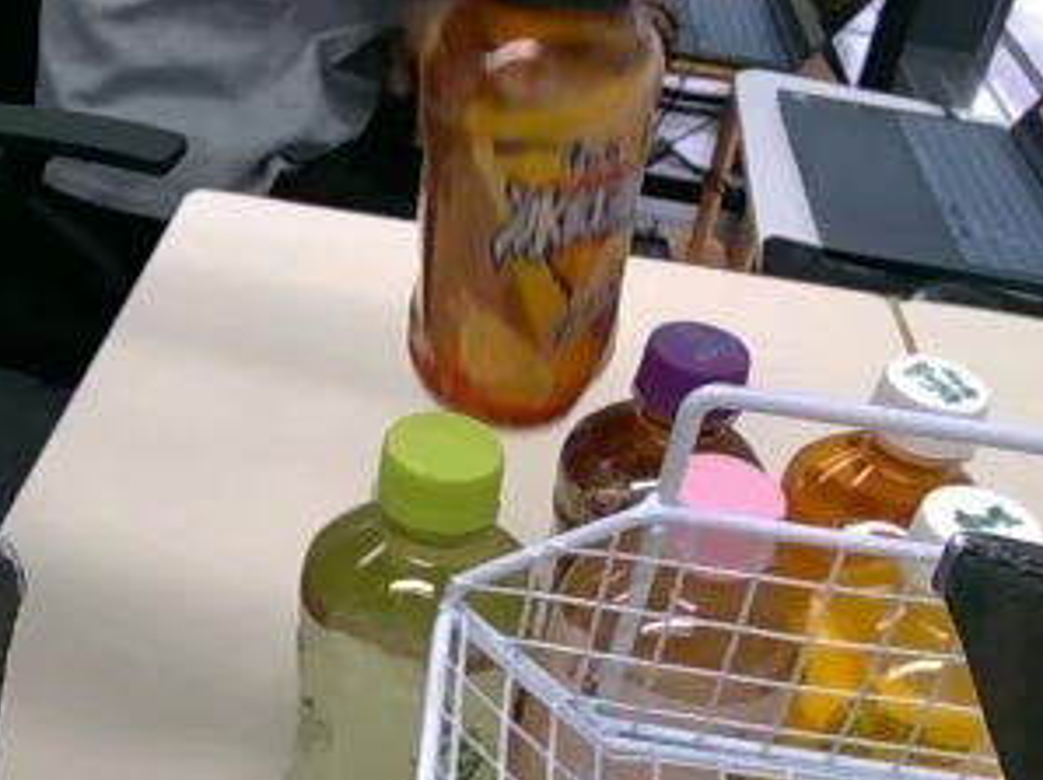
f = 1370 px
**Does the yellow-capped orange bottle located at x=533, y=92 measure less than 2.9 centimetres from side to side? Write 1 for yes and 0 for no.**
0

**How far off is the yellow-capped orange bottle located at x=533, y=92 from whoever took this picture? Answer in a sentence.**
The camera depth at the yellow-capped orange bottle located at x=533, y=92 is 31.9 centimetres.

